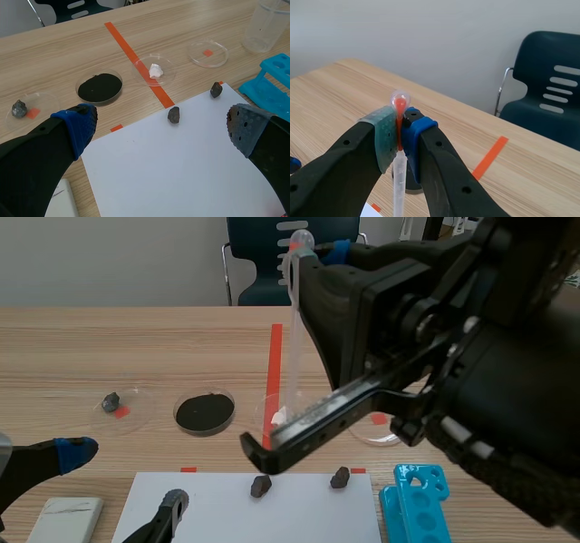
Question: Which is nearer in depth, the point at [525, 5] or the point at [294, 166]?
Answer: the point at [294, 166]

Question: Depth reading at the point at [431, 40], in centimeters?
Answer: 110.7cm

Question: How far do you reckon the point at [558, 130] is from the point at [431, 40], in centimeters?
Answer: 71.1cm

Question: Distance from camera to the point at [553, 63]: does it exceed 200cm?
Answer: no

